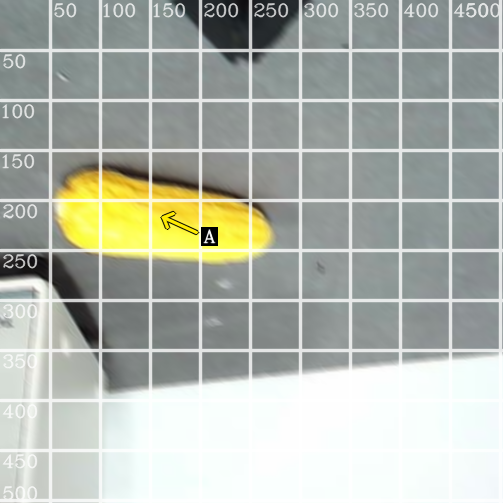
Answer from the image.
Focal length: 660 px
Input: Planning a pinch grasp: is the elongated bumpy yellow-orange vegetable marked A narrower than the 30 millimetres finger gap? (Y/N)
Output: N
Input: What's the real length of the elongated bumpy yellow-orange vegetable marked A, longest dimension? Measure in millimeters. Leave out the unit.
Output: 132
